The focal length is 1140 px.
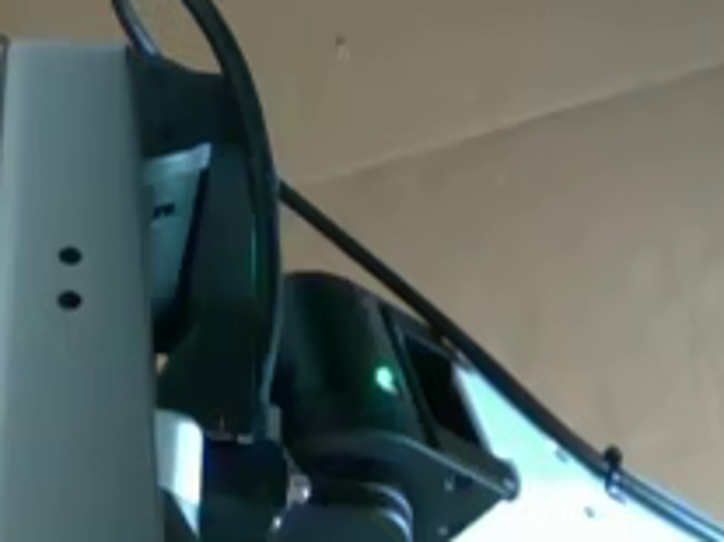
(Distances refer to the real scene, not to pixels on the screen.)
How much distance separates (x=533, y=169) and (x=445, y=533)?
29.83 inches

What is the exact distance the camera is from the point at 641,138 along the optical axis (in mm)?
1056

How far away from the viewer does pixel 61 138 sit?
10.3cm

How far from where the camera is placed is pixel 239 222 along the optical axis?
0.27 meters

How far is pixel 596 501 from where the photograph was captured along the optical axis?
0.37 meters

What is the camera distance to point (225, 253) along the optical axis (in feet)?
0.88

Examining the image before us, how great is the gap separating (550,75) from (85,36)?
0.42 meters

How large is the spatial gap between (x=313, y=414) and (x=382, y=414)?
19 millimetres

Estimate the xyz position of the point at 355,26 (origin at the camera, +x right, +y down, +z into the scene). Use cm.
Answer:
(-0.8, -22.0, 103.4)

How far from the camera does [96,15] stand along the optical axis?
3.372ft

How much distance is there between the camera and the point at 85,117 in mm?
106

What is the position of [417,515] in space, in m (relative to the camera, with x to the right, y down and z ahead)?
(0.012, 0.063, 0.318)

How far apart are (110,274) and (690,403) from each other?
103.4 centimetres

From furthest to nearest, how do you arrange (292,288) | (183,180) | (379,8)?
(379,8), (292,288), (183,180)

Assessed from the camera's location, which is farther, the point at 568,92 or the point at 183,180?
the point at 568,92

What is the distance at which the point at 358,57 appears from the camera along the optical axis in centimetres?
103.8

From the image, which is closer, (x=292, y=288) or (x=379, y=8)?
(x=292, y=288)

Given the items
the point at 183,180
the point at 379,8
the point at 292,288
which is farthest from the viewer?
the point at 379,8

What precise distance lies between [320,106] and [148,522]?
979mm

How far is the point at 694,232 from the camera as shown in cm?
106.7

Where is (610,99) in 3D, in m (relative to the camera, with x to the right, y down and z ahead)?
(0.206, -0.151, 1.049)

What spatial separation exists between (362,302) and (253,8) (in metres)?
0.73
